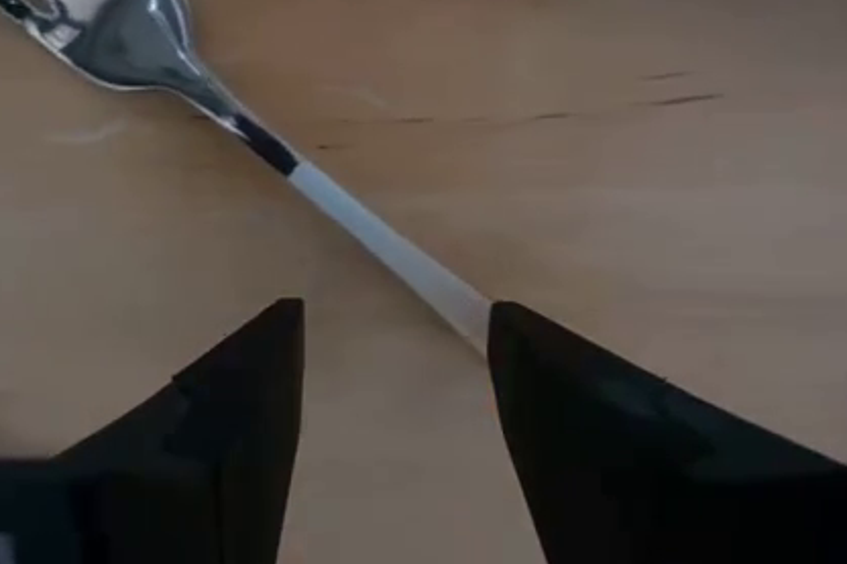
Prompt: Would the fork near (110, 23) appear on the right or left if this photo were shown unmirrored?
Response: Left.

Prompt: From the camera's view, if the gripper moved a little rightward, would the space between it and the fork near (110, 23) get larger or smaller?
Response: Larger.

